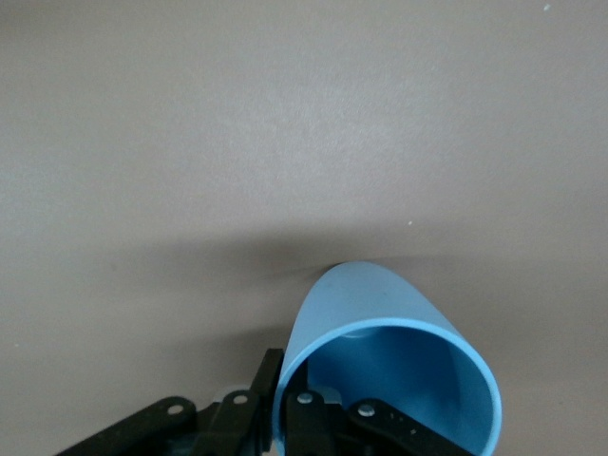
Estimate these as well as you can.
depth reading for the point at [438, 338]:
7 inches
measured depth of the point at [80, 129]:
8 inches
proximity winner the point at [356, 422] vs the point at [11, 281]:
the point at [356, 422]
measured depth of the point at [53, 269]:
9 inches
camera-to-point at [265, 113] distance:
8 inches
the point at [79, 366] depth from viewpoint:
9 inches
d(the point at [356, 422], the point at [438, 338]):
3 inches
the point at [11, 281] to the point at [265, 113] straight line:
7 inches
